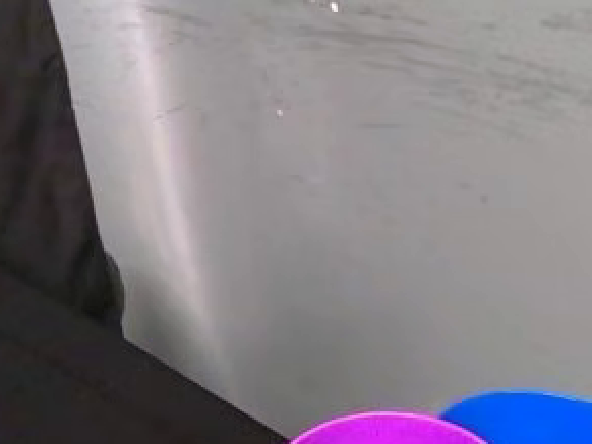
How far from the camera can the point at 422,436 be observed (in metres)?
0.16

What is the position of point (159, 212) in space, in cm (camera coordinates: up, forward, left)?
(1.2, 107.5, 18.0)

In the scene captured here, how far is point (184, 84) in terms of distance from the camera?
0.92 metres

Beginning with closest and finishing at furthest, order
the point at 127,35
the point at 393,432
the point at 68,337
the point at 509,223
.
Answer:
1. the point at 393,432
2. the point at 68,337
3. the point at 509,223
4. the point at 127,35

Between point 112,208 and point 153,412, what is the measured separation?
704mm

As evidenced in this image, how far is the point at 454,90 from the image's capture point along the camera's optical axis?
640mm

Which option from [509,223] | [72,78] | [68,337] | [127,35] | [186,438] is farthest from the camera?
[72,78]

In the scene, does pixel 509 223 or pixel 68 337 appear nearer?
pixel 68 337

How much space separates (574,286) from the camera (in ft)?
2.04

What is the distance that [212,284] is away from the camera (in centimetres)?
105.1

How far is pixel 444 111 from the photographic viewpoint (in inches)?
25.78

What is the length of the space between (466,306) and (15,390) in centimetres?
38.7

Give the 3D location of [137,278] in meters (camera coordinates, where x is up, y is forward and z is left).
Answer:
(-0.085, 1.216, 0.238)

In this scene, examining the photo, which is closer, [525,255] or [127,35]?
[525,255]

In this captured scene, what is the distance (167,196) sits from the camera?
41.19 inches

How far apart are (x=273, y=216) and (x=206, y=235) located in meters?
0.16

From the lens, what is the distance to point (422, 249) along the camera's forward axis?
735 millimetres

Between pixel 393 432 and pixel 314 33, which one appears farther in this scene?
pixel 314 33

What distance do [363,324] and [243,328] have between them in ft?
0.79

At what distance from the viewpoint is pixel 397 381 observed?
835mm

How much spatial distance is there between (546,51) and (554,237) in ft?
0.47

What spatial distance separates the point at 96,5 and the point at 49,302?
485mm

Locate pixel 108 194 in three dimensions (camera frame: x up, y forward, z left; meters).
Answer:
(0.039, 1.174, 0.270)
